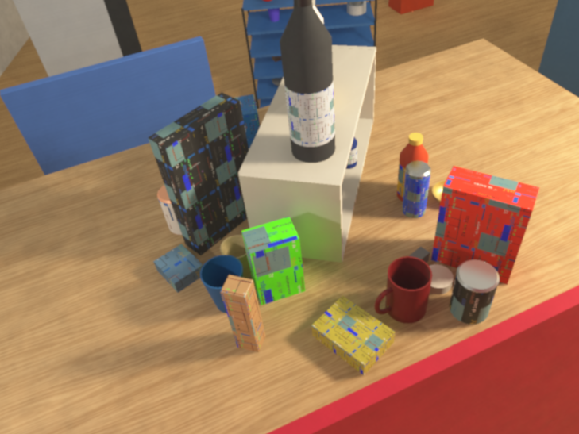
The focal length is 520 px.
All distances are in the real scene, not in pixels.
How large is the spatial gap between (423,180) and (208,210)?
46.4cm

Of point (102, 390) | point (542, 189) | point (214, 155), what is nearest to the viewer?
point (102, 390)

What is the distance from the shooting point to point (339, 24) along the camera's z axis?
9.029 ft

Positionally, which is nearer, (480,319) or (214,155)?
(480,319)

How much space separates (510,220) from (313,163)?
1.237 ft

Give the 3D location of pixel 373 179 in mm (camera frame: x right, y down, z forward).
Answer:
(210, -93, 1290)

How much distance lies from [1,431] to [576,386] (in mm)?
977

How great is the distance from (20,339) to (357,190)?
0.794m

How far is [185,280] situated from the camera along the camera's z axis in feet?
3.581

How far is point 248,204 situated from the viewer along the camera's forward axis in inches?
41.40

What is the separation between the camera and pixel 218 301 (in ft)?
3.317

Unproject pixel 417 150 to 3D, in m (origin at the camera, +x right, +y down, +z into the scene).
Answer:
(0.279, -0.146, 1.126)

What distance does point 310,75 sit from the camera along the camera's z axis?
87.2 cm

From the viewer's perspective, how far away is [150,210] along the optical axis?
50.53 inches

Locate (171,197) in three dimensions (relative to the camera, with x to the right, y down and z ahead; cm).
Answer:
(-24.5, -4.0, 107.8)

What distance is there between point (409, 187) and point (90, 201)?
79.4 centimetres

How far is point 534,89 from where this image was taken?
1.503 meters

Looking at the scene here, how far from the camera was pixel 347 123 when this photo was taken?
1089 millimetres

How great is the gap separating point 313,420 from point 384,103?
1.161 m

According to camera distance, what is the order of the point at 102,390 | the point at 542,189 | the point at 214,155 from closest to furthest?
the point at 102,390
the point at 214,155
the point at 542,189

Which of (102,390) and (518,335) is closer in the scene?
(518,335)

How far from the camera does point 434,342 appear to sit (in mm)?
960

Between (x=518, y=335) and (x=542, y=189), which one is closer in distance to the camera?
(x=518, y=335)
